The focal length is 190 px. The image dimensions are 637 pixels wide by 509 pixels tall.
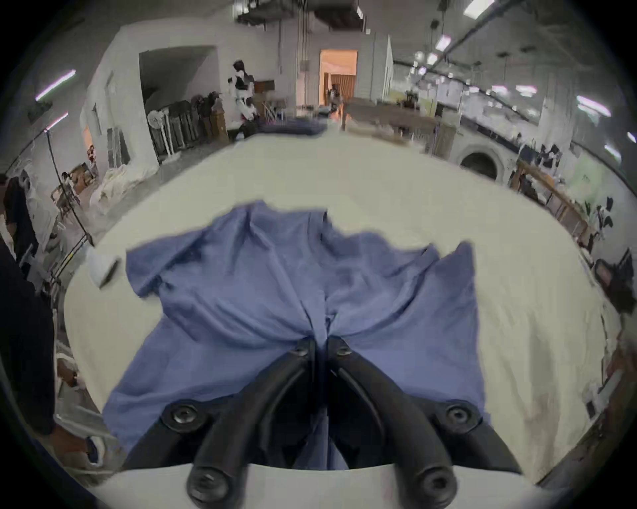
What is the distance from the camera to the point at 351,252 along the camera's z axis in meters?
0.222

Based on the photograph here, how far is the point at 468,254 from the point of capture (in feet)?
0.668

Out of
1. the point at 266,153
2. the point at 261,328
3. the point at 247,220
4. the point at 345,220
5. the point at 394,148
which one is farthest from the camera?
the point at 394,148

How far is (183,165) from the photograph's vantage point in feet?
7.346

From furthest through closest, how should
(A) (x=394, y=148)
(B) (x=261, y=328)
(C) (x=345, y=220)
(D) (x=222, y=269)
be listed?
(A) (x=394, y=148) > (C) (x=345, y=220) > (D) (x=222, y=269) > (B) (x=261, y=328)

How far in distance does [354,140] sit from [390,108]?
785 mm

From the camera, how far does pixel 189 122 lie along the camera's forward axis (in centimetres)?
288.3

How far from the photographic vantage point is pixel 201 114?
276.1 cm

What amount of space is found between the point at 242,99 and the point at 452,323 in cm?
390.8

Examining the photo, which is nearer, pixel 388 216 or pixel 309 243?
pixel 309 243

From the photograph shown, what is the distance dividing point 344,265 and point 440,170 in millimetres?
648

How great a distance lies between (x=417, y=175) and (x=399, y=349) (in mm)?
504

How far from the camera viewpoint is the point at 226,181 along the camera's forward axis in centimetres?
37.3

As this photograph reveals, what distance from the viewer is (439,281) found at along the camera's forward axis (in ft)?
0.650

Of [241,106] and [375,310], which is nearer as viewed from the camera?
[375,310]

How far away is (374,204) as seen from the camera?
1.106 ft

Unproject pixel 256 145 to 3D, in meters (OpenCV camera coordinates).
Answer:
(-0.216, -0.384, 0.568)

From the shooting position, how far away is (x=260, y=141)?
601mm

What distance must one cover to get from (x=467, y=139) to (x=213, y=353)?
1672mm

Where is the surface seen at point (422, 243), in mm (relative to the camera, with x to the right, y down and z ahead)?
(167, -18, 276)

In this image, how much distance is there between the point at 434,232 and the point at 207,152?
3.582m

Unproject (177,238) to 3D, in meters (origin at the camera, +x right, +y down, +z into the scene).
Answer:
(-0.187, -0.022, 0.206)
